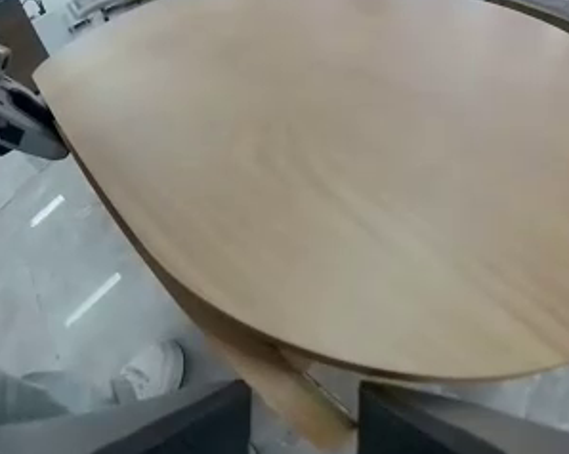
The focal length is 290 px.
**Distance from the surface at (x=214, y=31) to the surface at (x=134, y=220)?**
~26.1 centimetres.

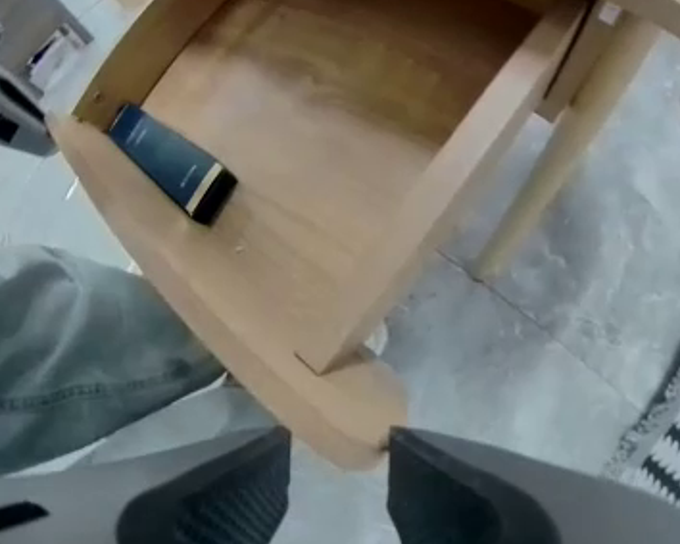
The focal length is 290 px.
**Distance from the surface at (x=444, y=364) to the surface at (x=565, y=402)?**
~23.0 centimetres.

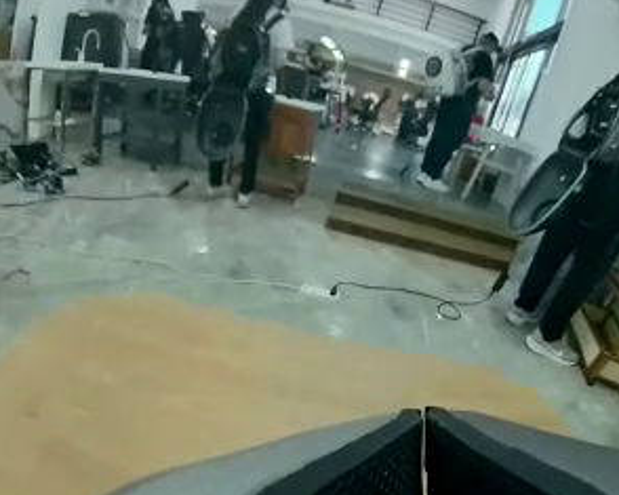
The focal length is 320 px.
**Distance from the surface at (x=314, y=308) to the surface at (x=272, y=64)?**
~153.4 centimetres.

